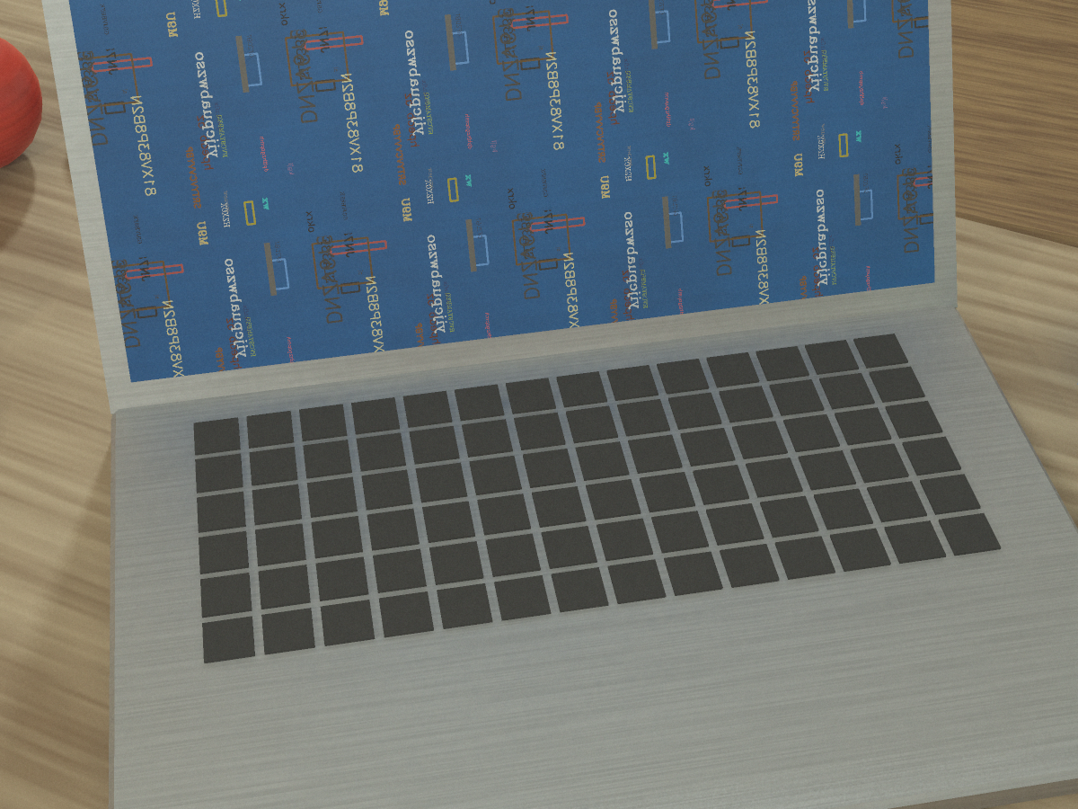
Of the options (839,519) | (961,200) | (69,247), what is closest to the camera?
(839,519)

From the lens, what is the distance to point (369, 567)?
0.580 metres

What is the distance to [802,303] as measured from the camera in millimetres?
666

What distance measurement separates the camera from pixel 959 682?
0.542m

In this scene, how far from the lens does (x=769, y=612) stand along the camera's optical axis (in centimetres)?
56.3

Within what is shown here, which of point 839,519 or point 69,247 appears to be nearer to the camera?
point 839,519

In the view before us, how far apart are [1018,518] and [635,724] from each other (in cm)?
15.7

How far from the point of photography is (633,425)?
0.627 metres

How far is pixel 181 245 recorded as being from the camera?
625mm

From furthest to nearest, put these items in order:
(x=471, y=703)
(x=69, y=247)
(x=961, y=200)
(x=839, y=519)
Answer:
(x=961, y=200), (x=69, y=247), (x=839, y=519), (x=471, y=703)

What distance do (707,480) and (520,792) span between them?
0.466 feet

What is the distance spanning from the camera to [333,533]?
590 millimetres

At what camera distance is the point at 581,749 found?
52.5 cm

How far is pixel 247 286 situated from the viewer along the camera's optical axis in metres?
0.632

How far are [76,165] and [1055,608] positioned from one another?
36.4 centimetres

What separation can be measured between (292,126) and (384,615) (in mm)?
179

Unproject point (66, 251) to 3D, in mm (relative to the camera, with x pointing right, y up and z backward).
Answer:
(-196, 64, -727)

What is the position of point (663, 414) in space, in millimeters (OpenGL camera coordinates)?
(45, -4, -631)

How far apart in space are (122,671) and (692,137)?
0.277 meters

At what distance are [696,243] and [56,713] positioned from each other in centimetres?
28.2

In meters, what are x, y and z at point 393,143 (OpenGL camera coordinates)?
(-0.052, 0.093, -0.626)

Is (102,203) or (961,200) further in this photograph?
(961,200)
